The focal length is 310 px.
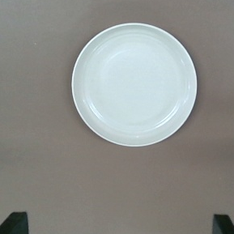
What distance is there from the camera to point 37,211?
0.594 meters

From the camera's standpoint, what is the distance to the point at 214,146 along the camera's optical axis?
53.4 cm

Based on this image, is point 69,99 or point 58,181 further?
point 58,181

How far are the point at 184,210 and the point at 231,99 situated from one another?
0.218 metres

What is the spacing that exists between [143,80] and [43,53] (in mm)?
169

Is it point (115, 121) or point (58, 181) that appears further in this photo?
point (58, 181)

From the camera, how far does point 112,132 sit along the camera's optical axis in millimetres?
531

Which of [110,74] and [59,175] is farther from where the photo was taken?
[59,175]

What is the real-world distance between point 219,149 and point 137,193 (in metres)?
0.167

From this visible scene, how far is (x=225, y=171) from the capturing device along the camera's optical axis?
0.543 meters

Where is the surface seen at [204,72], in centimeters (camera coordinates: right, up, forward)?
(14.4, 7.3, 50.3)

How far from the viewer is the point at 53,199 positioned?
1.918 ft

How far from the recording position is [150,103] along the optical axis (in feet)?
1.709

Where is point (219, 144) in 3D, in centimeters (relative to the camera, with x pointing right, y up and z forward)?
(17.8, -4.8, 53.1)

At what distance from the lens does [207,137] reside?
1.741 feet

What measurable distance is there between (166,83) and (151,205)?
0.226 metres

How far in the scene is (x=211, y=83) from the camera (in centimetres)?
50.7

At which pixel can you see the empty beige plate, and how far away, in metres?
(134, 84), 0.515 metres
